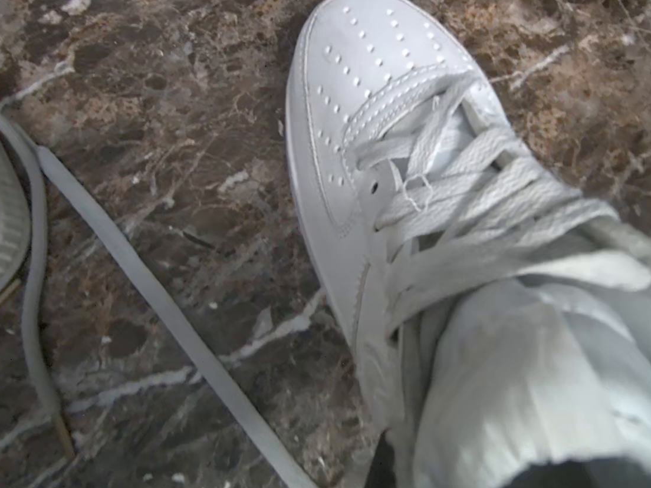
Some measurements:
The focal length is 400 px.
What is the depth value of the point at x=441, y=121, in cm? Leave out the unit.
12.1
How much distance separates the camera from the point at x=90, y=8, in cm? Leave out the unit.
24.2
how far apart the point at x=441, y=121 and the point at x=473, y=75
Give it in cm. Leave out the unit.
2.7
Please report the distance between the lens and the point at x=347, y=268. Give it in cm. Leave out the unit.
14.4
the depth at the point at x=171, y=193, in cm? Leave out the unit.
21.5
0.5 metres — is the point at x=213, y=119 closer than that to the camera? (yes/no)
Yes.
